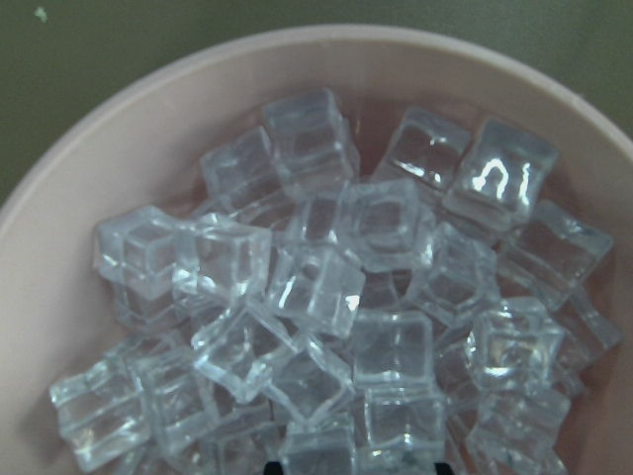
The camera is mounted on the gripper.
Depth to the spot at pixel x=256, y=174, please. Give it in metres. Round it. Maybe 0.15 metres.
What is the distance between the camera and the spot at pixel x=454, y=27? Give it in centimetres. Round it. Roughly 20 centimetres from the viewpoint.
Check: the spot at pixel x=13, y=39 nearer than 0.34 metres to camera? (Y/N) Y
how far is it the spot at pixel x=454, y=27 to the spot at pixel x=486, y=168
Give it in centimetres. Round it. That's roughly 10 centimetres.
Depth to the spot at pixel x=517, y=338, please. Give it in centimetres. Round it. 14 centimetres.
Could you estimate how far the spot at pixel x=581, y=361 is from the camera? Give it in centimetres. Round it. I'd estimate 15 centimetres.
